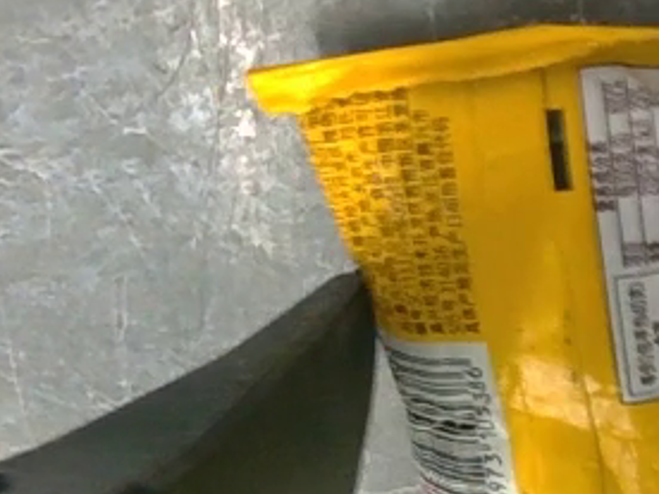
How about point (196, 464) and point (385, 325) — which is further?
point (385, 325)

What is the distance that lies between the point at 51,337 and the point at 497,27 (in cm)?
8.7

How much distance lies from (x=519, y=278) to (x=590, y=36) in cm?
3.2

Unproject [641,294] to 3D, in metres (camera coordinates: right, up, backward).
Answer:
(0.039, -0.006, -0.125)

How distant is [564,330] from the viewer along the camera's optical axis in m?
0.129

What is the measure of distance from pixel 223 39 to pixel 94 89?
0.82 inches

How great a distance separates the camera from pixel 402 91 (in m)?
0.128

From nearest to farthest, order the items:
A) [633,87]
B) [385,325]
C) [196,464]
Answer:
1. [196,464]
2. [633,87]
3. [385,325]

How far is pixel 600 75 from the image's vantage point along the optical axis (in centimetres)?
11.9

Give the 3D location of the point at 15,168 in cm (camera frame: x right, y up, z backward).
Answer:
(-4.4, 1.2, -16.4)

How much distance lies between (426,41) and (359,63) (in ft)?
0.042

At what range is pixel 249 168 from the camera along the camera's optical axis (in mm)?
154

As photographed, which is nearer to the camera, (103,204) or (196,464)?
(196,464)

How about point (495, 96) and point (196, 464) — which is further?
point (495, 96)

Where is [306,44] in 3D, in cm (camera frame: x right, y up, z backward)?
(-0.3, 2.8, -14.4)

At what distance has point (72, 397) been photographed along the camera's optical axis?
181 mm

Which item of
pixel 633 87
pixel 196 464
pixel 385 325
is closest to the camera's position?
pixel 196 464

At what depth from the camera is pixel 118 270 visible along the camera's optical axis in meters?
0.168

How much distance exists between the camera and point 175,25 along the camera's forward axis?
147mm

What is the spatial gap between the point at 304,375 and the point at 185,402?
0.015m

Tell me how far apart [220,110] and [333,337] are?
0.043 m

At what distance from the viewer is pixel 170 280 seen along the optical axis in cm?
16.6

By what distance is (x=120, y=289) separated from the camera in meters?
0.169
